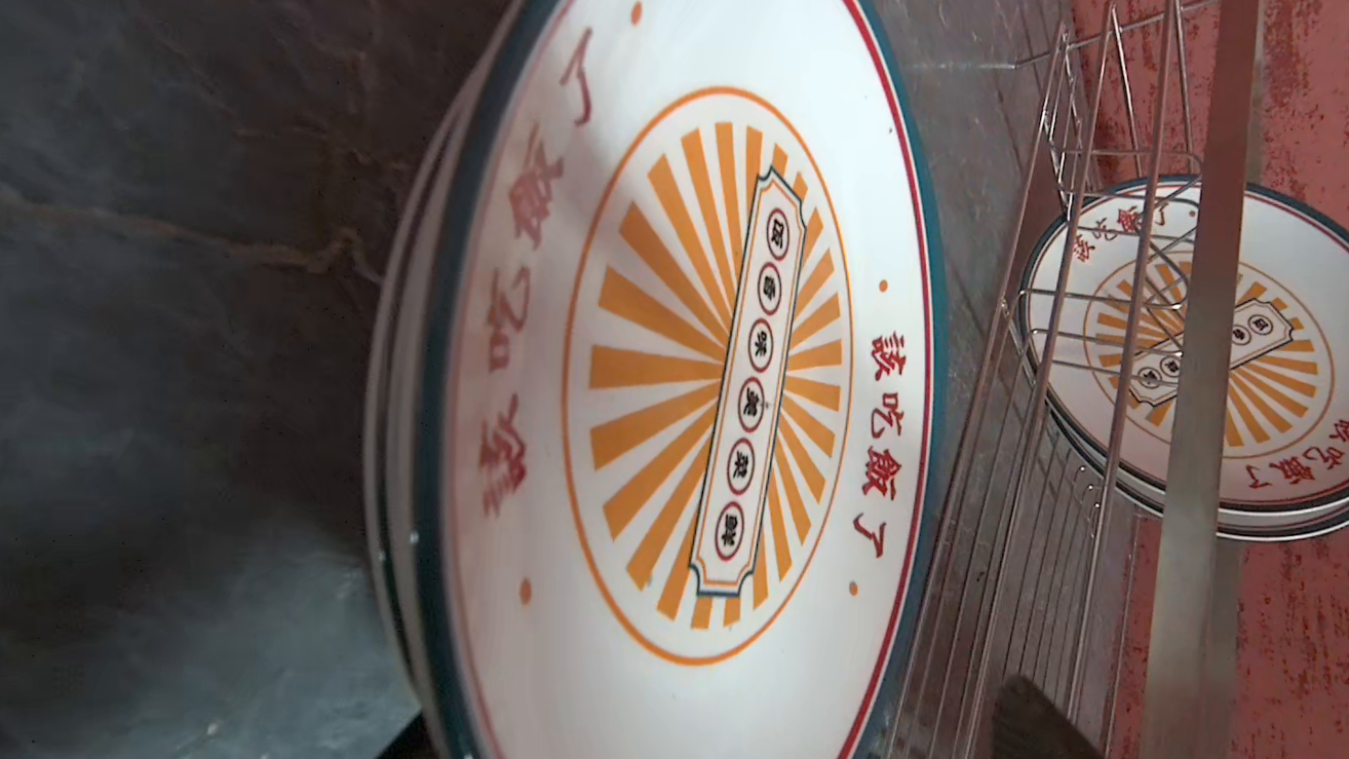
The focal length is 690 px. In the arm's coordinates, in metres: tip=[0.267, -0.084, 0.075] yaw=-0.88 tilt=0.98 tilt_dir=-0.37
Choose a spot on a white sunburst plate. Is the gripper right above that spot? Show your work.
White sunburst plate: pixel (670, 351)
Going straight down, the gripper lands at: (552, 642)
Offset right in the image: about 0.040 m
Offset up in the image: about 0.042 m
Image right, in the arm's axes = (cos(yaw), sin(yaw)) = (cos(-0.88), sin(-0.88)) = (0.637, -0.771)
Image up, in the arm's axes = (-sin(yaw), cos(yaw)) = (0.771, 0.637)
Move = offset right * image right + offset up * image up = 0.040 * (0.637, -0.771) + 0.042 * (0.771, 0.637) = (0.058, -0.004) m
Target = tip + move = (0.267, -0.084) + (0.058, -0.004) = (0.325, -0.088) m
Distance to move = sqrt(0.058^2 + (-0.004)^2) = 0.058 m
Lined up (within 0.02 m)? 0.058 >= 0.02, so no
